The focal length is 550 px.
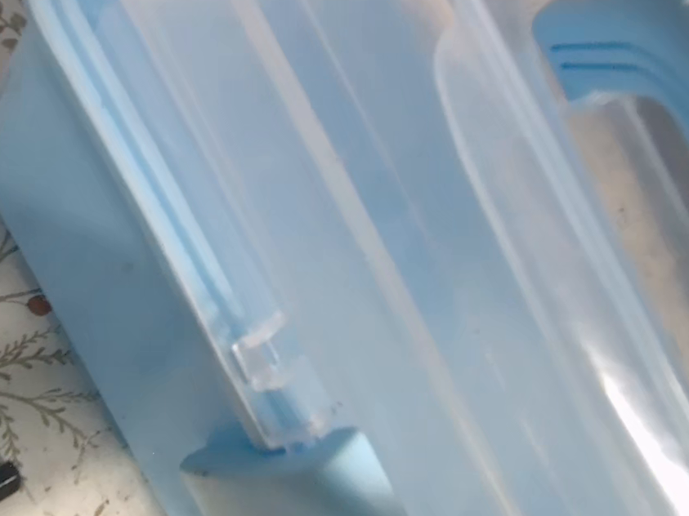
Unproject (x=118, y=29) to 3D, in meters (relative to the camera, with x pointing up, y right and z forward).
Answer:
(0.039, -0.041, 0.094)

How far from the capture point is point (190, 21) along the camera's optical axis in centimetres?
10.1

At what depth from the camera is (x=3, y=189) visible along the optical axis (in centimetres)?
13.7

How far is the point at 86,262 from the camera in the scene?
129 millimetres

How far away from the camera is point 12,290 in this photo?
14.8 centimetres

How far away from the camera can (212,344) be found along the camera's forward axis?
0.331 feet

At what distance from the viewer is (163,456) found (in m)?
0.149

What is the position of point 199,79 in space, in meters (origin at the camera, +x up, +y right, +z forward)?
(0.032, -0.028, 0.102)

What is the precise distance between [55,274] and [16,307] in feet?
0.066

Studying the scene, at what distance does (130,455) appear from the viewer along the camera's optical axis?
0.163 metres

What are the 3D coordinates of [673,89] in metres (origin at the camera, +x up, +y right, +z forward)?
(0.024, 0.048, 0.101)

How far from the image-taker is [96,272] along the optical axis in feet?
0.421

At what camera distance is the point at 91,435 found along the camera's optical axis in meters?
0.155
